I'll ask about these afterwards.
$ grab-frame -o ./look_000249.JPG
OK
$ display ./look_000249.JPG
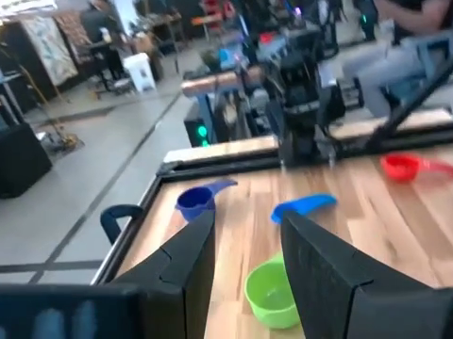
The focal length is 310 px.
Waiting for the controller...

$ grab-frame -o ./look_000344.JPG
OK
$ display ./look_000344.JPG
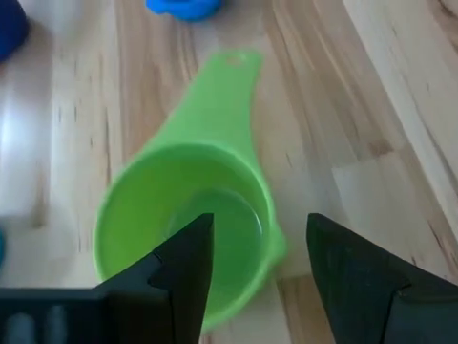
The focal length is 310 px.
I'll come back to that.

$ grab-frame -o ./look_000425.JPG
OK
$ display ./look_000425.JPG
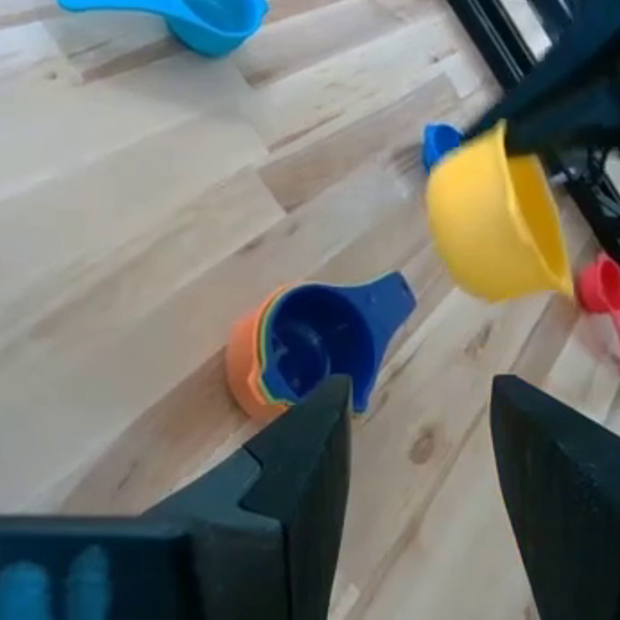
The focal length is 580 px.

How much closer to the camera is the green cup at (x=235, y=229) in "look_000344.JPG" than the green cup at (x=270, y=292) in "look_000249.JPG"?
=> 26.3 cm
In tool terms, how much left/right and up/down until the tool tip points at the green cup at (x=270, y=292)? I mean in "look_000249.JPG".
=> right: 5.4 cm, then down: 25.2 cm
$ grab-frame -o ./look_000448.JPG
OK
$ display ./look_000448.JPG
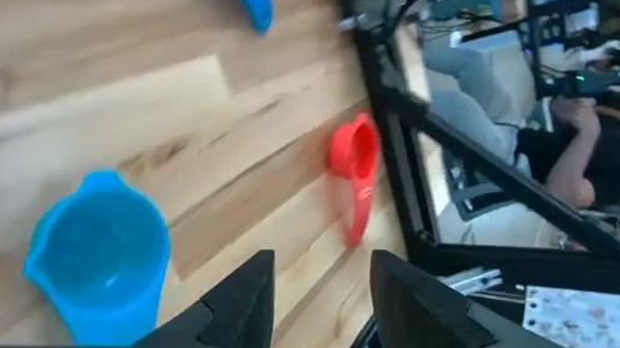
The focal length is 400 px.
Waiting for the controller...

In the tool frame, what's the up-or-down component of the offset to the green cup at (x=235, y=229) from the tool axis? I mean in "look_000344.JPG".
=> down: 3.0 cm
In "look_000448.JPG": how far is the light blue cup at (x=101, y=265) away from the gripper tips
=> 15.8 cm
